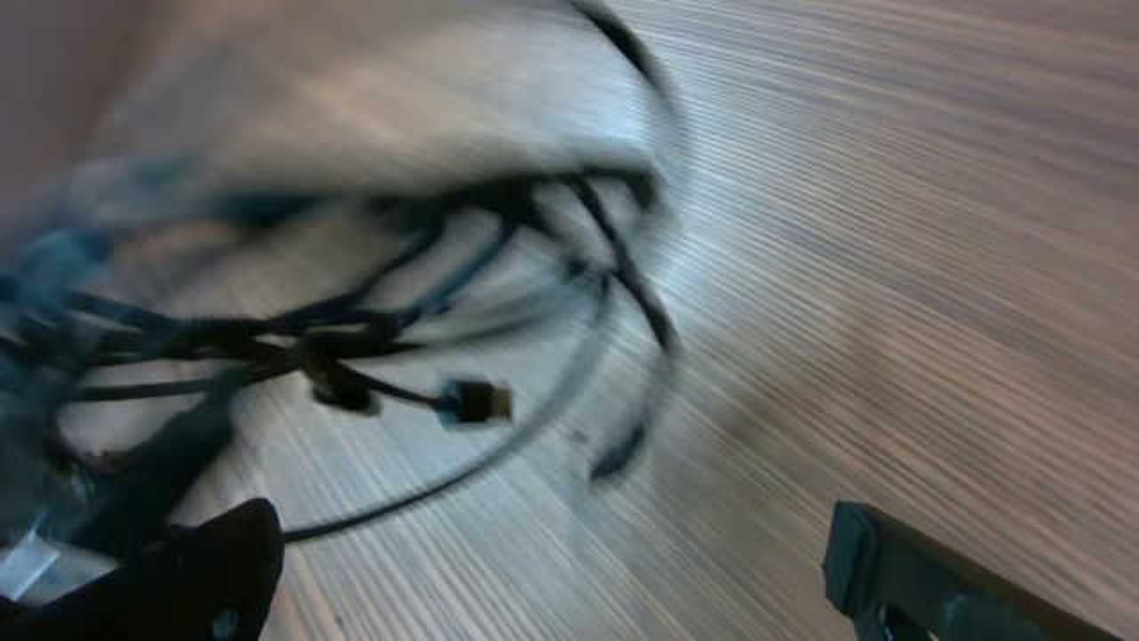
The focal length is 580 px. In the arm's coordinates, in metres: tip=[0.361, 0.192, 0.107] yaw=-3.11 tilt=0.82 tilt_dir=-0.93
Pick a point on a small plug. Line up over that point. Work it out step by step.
Small plug: at (481, 401)
Where the gripper would land: (752, 487)
Gap right in the picture: about -0.122 m
Gap up in the picture: about 0.034 m
Picture right, in the arm's axes = (cos(yaw), sin(yaw)) = (cos(-3.11), sin(-3.11)) = (-1.000, -0.032)
Picture up, in the arm's axes = (-sin(yaw), cos(yaw)) = (0.032, -1.000)
Move = gap right * picture right + gap up * picture up = -0.122 * (-1.000, -0.032) + 0.034 * (0.032, -1.000) = (0.123, -0.030) m
Target = tip + move = (0.361, 0.192) + (0.123, -0.030) = (0.484, 0.162) m
Distance to move = sqrt(0.123^2 + (-0.030)^2) = 0.127 m
Lined up to begin with (within 0.02 m)? 0.127 >= 0.02, so no
